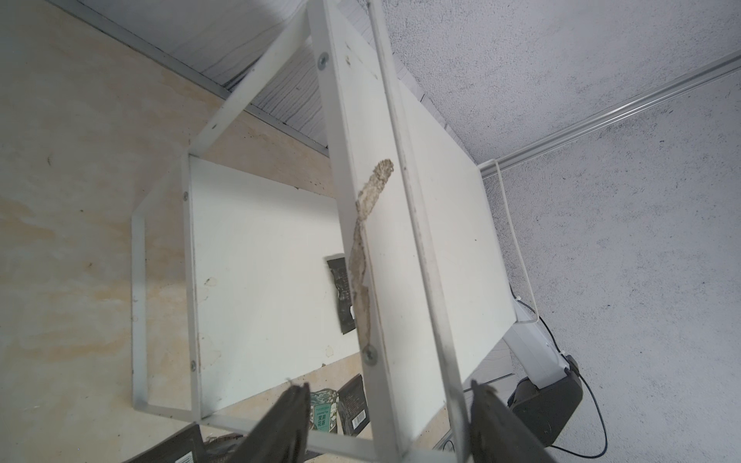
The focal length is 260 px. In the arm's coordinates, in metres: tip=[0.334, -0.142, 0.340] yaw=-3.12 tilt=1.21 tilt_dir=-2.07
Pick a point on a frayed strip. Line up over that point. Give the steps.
Frayed strip: pixel (357, 261)
Spot straight below the gripper: (379, 392)
Error right in the image: about -0.014 m
Error up in the image: about 0.043 m
Image right, in the arm's axes = (cos(yaw), sin(yaw)) = (cos(-3.12), sin(-3.12)) = (-1.000, -0.022)
Image up, in the arm's axes = (-sin(yaw), cos(yaw)) = (0.022, -1.000)
Move = error right * image right + error up * image up = -0.014 * (-1.000, -0.022) + 0.043 * (0.022, -1.000) = (0.015, -0.043) m
Goal = tip + move = (0.334, -0.142) + (0.015, -0.043) = (0.349, -0.185) m
Distance to move = sqrt(0.015^2 + (-0.043)^2) = 0.046 m
Lined up already (within 0.02 m)? 0.046 >= 0.02, so no
